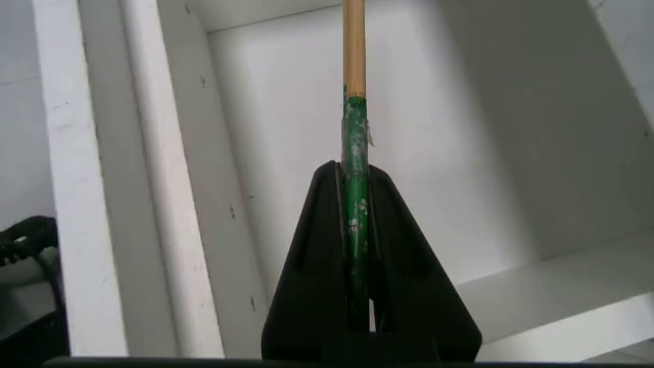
distance camera the chopsticks @ (354, 122)
1. 4.6 in
2. 3.1 in
3. 6.8 in
4. 2.1 in
Answer:
1
Is the spot at pixel (180, 42) more distant from the camera than 3 in?
1. Yes
2. No
Answer:
1
Looking at this photo, what's the depth of the drawer floor @ (429, 153)?
1. 43.8 in
2. 23.1 in
3. 12.2 in
Answer:
3
Distance of the spot at pixel (286, 116) from the lens?
1. 3.2 in
2. 1.6 in
3. 6.3 in
4. 12.3 in
Answer:
4
Report the depth value at the spot at pixel (149, 115).
1. 2.9 in
2. 1.4 in
3. 0.7 in
4. 6.0 in
Answer:
4
So is the spot at pixel (620, 302) further from the camera than 3 in, would you say?
1. No
2. Yes
Answer:
2
Depth-wise, the spot at pixel (328, 118) or the spot at pixel (366, 237): which comes first?
1. the spot at pixel (366, 237)
2. the spot at pixel (328, 118)
Answer:
1
